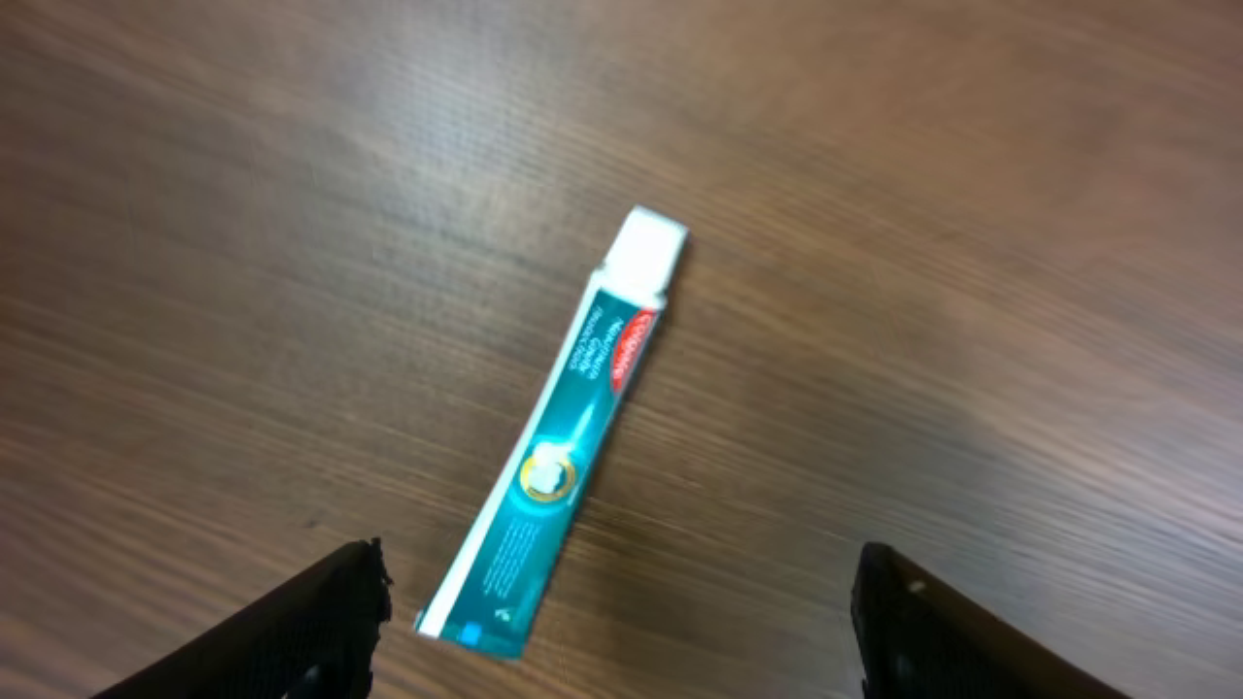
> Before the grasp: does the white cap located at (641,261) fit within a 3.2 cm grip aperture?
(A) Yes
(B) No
A
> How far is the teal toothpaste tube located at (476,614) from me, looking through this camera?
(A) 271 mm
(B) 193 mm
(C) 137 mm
B
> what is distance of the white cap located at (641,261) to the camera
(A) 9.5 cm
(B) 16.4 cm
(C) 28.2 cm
B
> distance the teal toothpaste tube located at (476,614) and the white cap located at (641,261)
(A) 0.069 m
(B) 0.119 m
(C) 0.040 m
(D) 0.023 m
B
